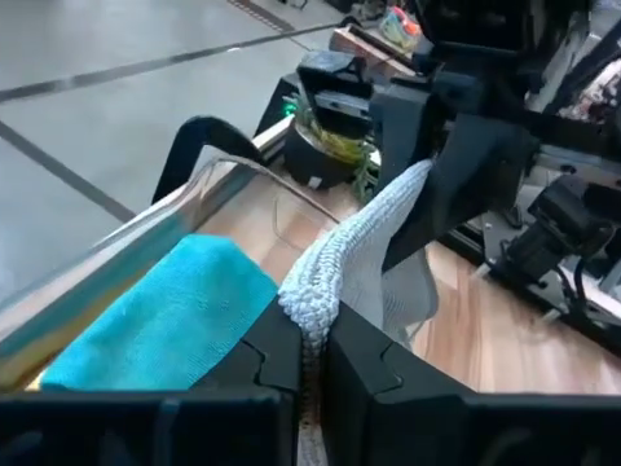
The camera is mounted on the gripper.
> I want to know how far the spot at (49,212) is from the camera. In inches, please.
53.9 inches
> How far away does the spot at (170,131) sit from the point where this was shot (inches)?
82.5 inches
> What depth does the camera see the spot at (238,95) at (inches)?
110.5 inches
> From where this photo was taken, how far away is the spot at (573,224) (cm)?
54.8 centimeters
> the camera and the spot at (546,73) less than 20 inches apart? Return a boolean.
true
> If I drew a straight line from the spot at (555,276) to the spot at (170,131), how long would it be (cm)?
191.7 centimeters
